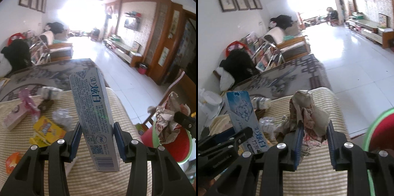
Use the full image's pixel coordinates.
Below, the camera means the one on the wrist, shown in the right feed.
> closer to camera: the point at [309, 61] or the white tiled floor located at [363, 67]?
the point at [309, 61]
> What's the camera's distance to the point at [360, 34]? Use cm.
243.5 cm
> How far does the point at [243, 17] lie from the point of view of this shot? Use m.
1.478 m
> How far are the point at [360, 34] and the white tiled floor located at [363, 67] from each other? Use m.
1.652 m
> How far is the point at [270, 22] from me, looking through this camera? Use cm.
272.6 cm
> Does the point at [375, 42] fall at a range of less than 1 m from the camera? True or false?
false
